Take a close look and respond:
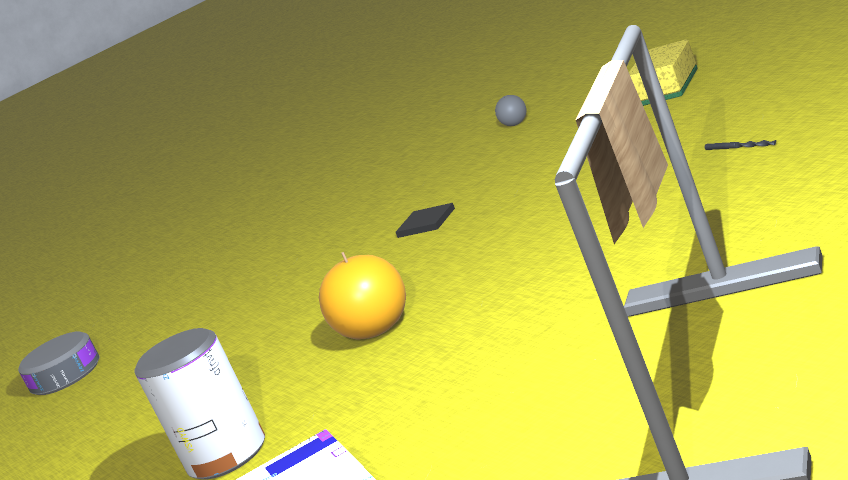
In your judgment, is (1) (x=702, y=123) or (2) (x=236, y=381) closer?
(2) (x=236, y=381)

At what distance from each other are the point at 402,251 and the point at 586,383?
0.472 metres

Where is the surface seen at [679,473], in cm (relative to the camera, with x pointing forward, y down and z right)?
(86.7, 14.6, 16.0)

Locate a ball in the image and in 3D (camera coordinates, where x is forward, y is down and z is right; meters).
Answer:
(510, 110), at (1.746, -0.163, 0.109)

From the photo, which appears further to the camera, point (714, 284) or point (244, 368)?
point (244, 368)

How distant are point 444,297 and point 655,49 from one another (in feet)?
1.716

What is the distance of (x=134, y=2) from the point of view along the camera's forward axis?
420.9 centimetres

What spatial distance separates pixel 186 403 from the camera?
3.741 feet

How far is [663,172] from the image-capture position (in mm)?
978

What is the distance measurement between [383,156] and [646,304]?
0.803 m

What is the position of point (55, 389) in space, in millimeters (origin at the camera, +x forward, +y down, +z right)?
(1520, 164, -404)

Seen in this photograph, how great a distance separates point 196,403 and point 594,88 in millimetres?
438

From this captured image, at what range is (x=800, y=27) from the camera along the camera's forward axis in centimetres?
167.9

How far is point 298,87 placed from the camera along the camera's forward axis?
2529mm

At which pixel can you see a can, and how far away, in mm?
(200, 403), 1143 mm

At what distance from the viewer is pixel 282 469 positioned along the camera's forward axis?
987mm

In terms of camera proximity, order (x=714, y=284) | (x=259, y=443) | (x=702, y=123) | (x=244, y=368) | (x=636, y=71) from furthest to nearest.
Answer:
(x=636, y=71) > (x=702, y=123) > (x=244, y=368) > (x=259, y=443) > (x=714, y=284)

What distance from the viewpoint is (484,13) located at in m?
2.483

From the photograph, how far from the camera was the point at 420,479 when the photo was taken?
1.031m
